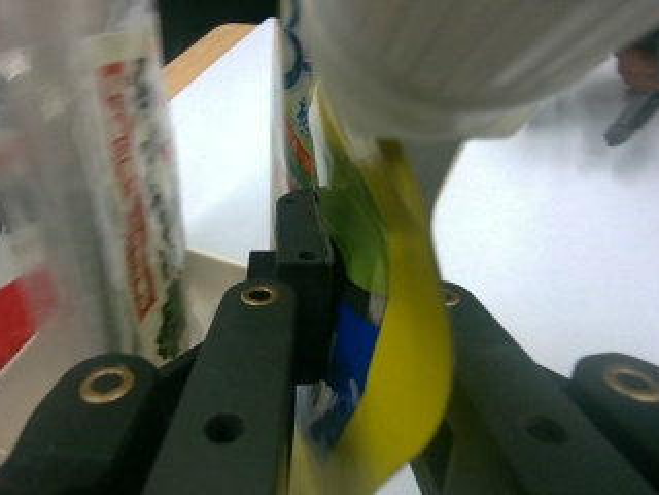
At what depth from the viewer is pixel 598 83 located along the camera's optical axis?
47.8 centimetres

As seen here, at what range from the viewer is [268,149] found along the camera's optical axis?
41.7 cm

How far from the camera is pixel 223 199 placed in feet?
1.22

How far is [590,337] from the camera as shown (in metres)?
0.27

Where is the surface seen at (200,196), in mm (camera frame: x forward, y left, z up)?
(374, 110, 43)

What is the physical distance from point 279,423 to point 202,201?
0.34 metres

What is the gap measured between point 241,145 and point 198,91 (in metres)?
0.13

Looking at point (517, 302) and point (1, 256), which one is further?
point (517, 302)

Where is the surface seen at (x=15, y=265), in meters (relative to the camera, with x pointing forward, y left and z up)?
(0.217, 0.162, -0.009)

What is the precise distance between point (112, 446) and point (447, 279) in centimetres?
27.6

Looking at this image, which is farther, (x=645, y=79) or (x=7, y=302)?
(x=645, y=79)

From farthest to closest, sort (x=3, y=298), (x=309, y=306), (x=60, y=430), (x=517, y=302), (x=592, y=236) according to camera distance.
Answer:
(x=592, y=236)
(x=517, y=302)
(x=3, y=298)
(x=309, y=306)
(x=60, y=430)

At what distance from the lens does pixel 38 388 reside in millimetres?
213

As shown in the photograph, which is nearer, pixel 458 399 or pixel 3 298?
pixel 458 399

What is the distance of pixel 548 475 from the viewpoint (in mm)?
49

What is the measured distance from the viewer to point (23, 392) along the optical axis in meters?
0.20

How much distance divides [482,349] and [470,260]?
0.26 meters

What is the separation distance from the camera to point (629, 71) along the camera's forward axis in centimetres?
40.5

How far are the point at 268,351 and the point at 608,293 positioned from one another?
0.971 ft

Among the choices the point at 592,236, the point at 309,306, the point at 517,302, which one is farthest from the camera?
the point at 592,236

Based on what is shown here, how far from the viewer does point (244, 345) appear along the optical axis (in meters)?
0.07

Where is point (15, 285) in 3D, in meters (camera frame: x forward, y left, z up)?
(0.214, 0.160, -0.019)

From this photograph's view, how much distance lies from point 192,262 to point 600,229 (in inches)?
11.27
